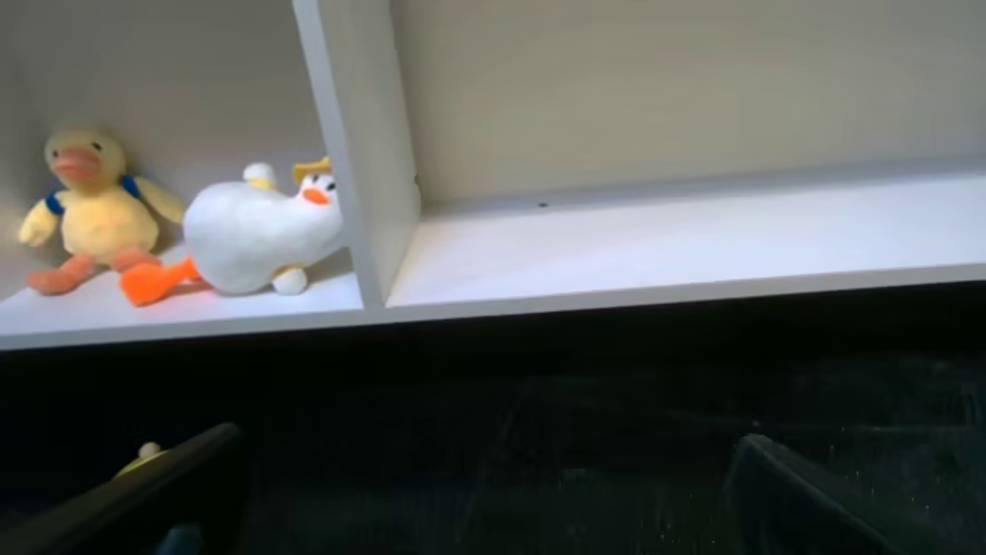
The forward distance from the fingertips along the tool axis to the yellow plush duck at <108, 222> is 0.296 meters.
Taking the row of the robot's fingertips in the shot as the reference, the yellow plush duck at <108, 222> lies above it.
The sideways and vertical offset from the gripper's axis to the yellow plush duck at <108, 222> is 0.311 meters left and 0.074 meters down.
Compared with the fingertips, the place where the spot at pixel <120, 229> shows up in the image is higher.
